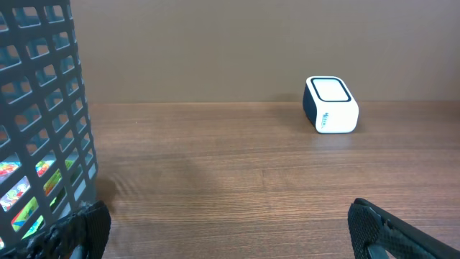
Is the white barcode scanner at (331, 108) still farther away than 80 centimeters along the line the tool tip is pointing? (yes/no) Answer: No.
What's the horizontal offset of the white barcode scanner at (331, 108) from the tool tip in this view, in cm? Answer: Right: 20.4 centimeters.
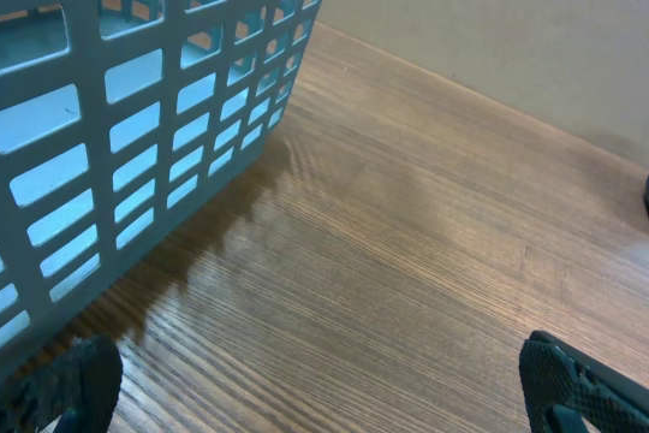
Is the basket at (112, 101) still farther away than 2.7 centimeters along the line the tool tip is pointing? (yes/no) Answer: Yes.
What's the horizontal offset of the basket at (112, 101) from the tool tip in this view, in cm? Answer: Left: 7.2 centimeters.
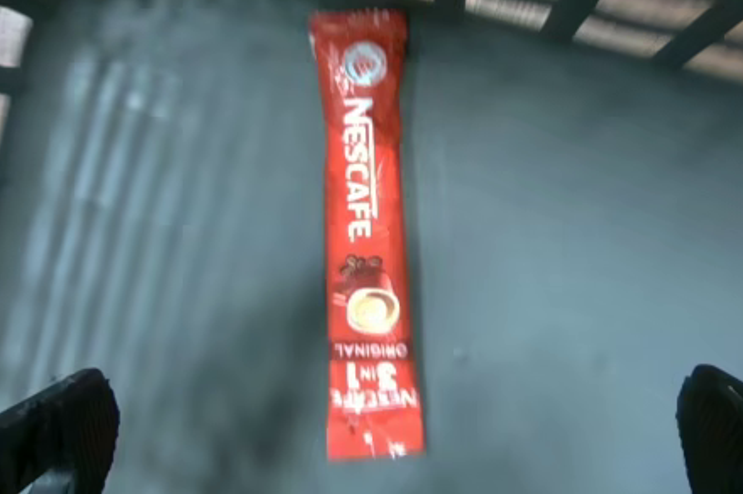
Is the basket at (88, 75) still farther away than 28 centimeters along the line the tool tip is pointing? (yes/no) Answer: No.
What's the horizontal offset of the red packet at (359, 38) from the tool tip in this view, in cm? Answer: Left: 1.4 centimeters.
